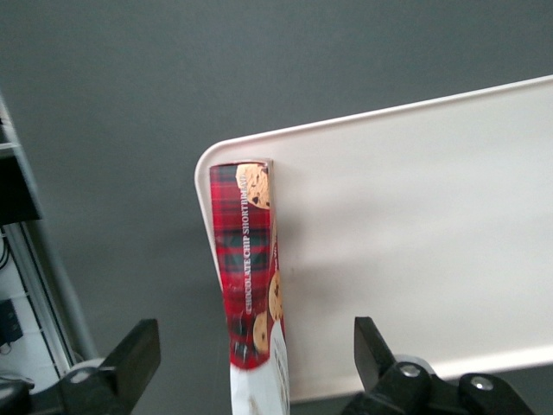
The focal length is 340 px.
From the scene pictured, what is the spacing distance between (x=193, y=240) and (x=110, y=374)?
186 millimetres

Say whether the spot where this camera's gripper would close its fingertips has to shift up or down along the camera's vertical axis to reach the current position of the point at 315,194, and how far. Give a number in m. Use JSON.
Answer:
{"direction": "up", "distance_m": 0.067}

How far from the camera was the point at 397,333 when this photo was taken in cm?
29.9

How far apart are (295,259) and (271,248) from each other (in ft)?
0.292

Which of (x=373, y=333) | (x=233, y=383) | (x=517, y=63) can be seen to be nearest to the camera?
(x=373, y=333)

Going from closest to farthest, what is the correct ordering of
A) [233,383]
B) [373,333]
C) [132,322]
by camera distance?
[373,333] < [233,383] < [132,322]

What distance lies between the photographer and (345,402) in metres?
0.318

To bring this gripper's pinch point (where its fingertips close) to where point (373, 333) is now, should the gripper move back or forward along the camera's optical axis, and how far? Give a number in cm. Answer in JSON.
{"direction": "back", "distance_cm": 3.5}

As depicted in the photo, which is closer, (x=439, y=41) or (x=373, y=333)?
(x=373, y=333)

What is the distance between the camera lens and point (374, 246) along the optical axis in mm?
284

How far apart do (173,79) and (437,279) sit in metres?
0.277

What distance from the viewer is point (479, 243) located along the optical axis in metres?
0.279

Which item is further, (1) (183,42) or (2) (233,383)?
(1) (183,42)

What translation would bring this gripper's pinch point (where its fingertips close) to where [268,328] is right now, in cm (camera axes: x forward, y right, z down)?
(3.8, 0.6, 1.8)

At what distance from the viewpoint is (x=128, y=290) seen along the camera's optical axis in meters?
0.304

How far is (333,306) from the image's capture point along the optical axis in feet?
0.974

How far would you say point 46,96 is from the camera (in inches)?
10.79

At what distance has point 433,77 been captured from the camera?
264mm

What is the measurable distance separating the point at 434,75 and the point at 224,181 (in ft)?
0.641

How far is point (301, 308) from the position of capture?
0.299 meters

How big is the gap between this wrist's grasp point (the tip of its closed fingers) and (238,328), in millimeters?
33

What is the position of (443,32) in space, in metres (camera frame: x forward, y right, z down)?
(0.258, 0.128, -0.139)

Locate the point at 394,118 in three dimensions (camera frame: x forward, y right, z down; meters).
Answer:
(0.267, 0.092, -0.075)

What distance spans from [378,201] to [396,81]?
3.80 inches

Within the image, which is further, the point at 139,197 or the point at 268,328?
the point at 139,197

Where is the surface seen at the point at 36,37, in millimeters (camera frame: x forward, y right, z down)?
(265, -192, -138)

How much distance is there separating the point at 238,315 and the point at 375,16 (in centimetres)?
24.1
